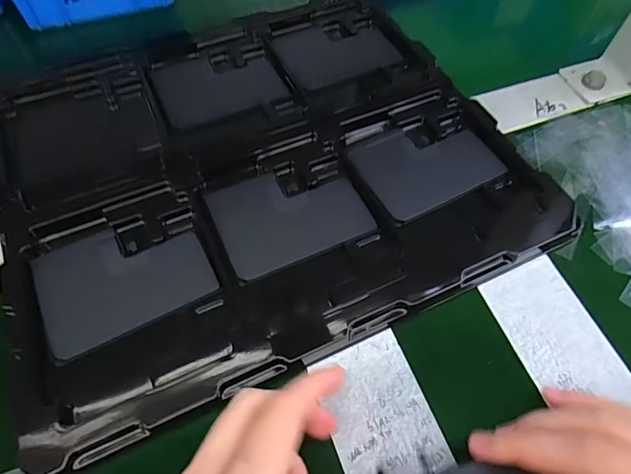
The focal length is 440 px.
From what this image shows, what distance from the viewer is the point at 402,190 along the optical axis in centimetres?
28.4

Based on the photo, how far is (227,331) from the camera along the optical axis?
0.785 feet

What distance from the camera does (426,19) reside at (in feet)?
1.812

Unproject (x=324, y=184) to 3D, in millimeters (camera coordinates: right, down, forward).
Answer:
(6, -34, 289)

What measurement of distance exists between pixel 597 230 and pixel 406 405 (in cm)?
17.0

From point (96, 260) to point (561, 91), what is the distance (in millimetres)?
356

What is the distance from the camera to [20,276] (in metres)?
0.251

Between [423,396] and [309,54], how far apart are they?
0.278m

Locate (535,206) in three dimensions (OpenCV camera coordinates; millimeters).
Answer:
(136, -19, 274)

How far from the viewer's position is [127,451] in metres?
0.209

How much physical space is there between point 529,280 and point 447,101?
0.466 feet

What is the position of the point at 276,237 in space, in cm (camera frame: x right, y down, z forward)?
(-2.4, 0.0, 26.9)

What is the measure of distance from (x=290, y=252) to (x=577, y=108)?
0.251 meters

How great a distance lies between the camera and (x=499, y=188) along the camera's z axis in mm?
285

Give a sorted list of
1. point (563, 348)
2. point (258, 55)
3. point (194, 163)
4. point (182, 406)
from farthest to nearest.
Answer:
point (258, 55) > point (194, 163) > point (563, 348) > point (182, 406)

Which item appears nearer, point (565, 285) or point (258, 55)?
point (565, 285)

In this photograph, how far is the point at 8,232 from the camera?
0.865 feet

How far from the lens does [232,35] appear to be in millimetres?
367

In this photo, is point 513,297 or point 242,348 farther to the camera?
point 513,297

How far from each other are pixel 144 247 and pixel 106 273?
0.025 meters

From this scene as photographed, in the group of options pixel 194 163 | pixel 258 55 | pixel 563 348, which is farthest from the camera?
pixel 258 55

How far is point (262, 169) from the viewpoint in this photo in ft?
0.962

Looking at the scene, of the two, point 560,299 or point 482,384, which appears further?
point 560,299
